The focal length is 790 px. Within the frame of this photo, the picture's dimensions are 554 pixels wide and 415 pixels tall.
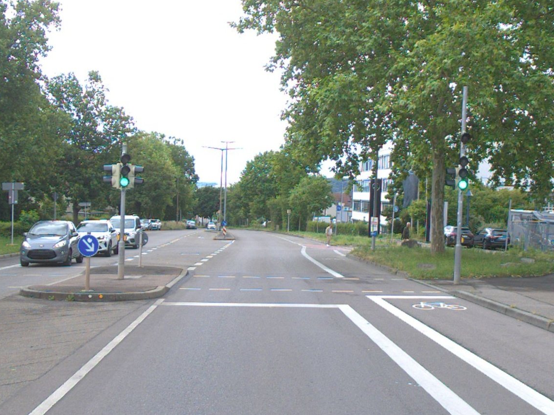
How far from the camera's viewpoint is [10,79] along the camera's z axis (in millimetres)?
44080

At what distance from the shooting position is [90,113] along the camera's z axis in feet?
259

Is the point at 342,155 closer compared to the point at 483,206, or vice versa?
the point at 342,155

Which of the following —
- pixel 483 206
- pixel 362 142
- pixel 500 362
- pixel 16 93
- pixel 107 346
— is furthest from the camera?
pixel 483 206

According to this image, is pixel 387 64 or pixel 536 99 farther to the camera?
pixel 387 64

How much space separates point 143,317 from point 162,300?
2641 mm

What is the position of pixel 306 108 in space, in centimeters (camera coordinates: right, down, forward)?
(105, -334, 2799)

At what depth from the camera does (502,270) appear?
75.9ft

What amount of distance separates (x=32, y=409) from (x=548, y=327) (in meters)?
8.04

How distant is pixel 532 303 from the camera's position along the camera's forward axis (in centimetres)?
1384

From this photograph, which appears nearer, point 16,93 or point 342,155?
point 342,155

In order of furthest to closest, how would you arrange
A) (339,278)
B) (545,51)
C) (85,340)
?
(545,51) > (339,278) > (85,340)

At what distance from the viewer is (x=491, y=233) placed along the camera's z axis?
5446cm

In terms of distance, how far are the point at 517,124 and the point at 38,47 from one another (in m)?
25.6

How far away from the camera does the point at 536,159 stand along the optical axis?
3044 centimetres

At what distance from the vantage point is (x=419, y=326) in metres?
11.9

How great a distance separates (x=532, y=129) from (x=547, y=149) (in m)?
1.76

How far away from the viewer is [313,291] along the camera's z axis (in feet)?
56.8

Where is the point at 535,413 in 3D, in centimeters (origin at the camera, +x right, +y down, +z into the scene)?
(214, 163, 650)

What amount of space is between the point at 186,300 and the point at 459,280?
8139mm

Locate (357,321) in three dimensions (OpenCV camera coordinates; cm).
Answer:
(126, 170, 1224)

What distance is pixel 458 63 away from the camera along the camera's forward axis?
74.2 ft

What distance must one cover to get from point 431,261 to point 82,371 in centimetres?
1860
